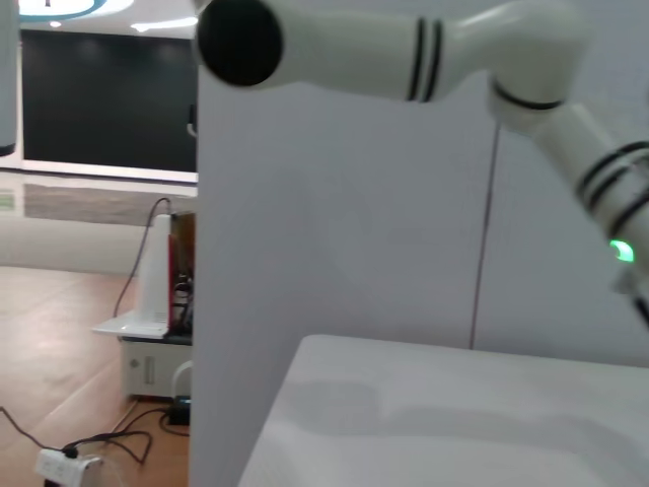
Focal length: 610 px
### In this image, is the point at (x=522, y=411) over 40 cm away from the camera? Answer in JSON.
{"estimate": true}

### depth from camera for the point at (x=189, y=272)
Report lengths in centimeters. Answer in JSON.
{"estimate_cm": 209.4}

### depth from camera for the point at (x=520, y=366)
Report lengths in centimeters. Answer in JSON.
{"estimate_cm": 74.3}

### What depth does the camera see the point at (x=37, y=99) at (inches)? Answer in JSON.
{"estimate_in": 201.8}

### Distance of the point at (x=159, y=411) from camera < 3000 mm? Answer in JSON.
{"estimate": true}

